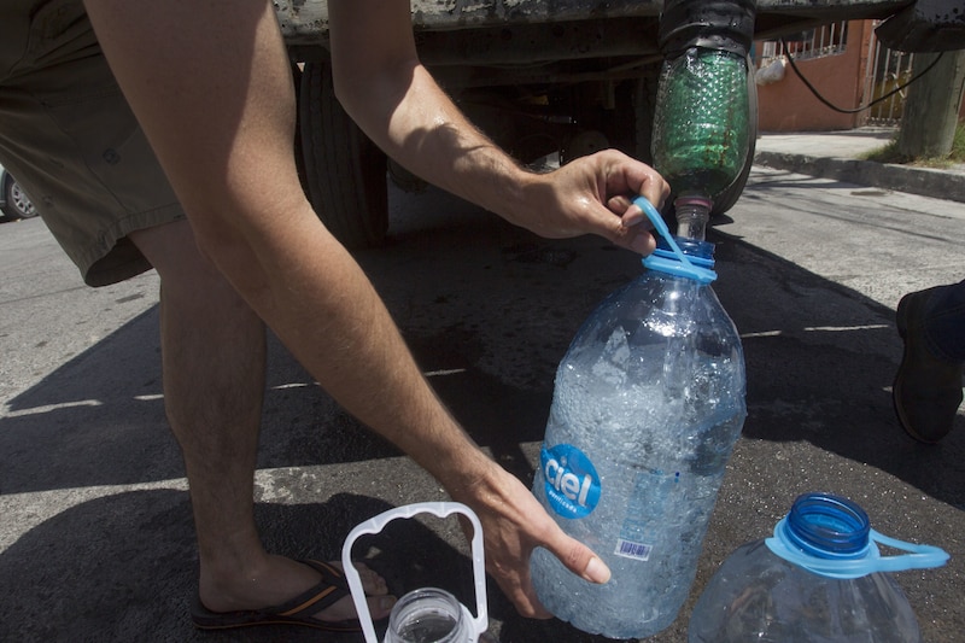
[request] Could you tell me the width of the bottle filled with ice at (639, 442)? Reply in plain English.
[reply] The bottle filled with ice at (639, 442) has a width of 16 cm.
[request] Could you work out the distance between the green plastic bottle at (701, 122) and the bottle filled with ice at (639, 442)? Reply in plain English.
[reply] The distance from the green plastic bottle at (701, 122) to the bottle filled with ice at (639, 442) is 29 cm.
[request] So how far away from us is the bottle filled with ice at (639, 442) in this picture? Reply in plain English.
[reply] The bottle filled with ice at (639, 442) has a depth from the camera of 63 cm.
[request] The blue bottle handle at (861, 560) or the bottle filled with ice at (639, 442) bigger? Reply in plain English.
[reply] Of the two objects, the blue bottle handle at (861, 560) and the bottle filled with ice at (639, 442), the larger is the bottle filled with ice.
